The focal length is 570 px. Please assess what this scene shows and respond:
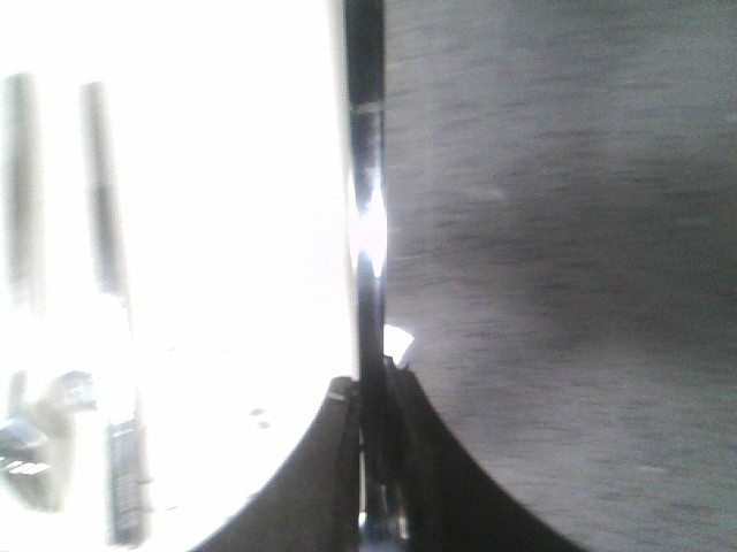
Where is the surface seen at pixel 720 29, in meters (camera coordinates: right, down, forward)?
(0.113, -0.075, 0.182)

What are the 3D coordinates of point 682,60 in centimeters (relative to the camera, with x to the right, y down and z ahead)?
(10.3, -6.5, 18.5)

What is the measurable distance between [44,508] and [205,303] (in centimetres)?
11.7

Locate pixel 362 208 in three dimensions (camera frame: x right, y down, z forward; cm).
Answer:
(-0.1, -1.1, 12.0)

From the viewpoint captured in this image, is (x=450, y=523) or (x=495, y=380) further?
(x=495, y=380)

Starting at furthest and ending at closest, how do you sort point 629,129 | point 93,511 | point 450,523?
point 93,511 → point 629,129 → point 450,523

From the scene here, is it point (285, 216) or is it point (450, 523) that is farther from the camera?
point (285, 216)

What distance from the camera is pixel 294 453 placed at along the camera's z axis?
0.279 feet

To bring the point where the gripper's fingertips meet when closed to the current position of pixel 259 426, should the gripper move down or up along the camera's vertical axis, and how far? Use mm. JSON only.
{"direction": "down", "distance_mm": 32}

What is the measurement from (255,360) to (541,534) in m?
0.167

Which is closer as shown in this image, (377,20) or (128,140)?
(377,20)

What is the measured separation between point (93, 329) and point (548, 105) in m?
0.192

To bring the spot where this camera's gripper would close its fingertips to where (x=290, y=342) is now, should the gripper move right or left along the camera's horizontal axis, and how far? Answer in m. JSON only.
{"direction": "left", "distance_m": 0.031}

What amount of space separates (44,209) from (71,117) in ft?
0.125

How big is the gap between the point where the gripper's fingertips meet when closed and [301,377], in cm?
10.4

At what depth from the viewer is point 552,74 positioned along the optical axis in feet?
0.629

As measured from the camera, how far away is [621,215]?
19.2 cm

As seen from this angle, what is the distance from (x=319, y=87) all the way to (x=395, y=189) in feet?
0.148

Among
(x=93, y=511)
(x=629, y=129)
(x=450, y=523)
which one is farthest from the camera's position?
(x=93, y=511)

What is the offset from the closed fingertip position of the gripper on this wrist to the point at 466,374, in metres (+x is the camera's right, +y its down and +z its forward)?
(0.034, 0.009, 0.090)

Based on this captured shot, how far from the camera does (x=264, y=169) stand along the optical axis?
0.690 ft

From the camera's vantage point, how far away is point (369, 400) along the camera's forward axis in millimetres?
100

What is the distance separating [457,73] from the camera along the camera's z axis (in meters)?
0.197

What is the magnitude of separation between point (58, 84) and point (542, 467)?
0.231m

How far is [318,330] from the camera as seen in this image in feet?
0.699

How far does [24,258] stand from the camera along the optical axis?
0.230 metres

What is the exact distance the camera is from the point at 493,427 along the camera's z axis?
0.207m
